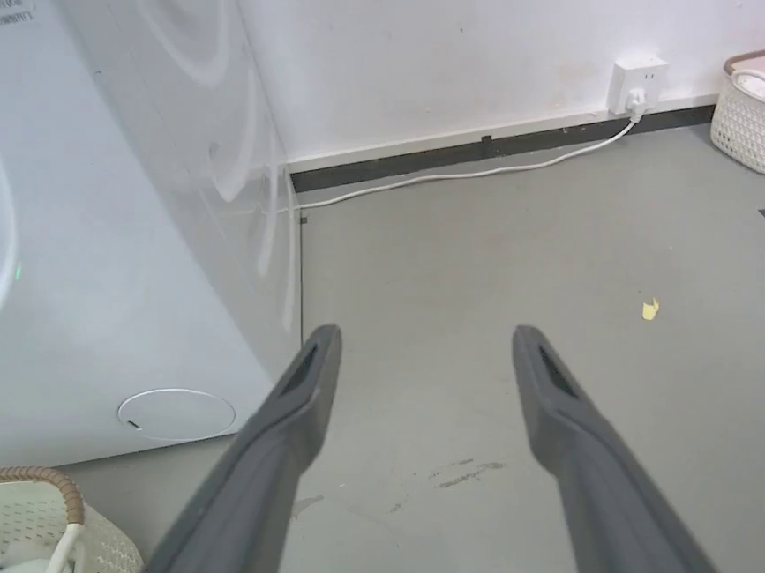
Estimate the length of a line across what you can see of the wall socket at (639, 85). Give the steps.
Real size ≈ 9.9 cm
Endpoints: (611, 81), (661, 88)
Size in pixels = √((661 − 611)² + (88 − 81)²) = 50 px
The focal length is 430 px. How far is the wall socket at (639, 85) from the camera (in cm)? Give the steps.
Distance = focal length × real size ÷ size in pixels = 430 × 9.9 ÷ 50 = 85.1 cm
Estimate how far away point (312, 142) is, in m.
0.809
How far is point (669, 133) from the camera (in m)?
0.908
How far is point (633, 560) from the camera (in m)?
0.060
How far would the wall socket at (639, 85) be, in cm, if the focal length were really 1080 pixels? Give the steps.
Distance = focal length × real size ÷ size in pixels = 1080 × 9.9 ÷ 50 = 213.8 cm
